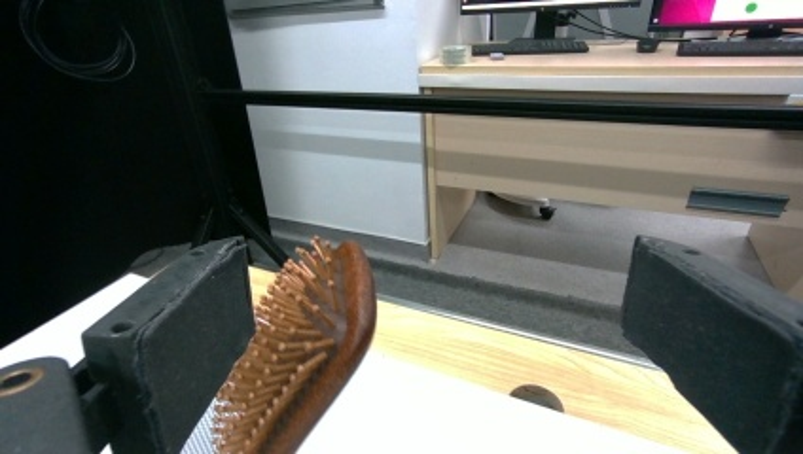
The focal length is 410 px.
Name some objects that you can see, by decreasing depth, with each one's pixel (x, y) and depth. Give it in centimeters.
1. black keyboard: [517, 46], 142.3 cm
2. black coiled cable: [122, 61], 128.4 cm
3. tape roll: [451, 55], 126.0 cm
4. black computer mouse: [646, 44], 124.4 cm
5. light wooden desk: [639, 167], 119.3 cm
6. black keyboard: [747, 48], 110.2 cm
7. light wooden desk: [641, 401], 37.1 cm
8. brown wooden hairbrush: [315, 324], 17.6 cm

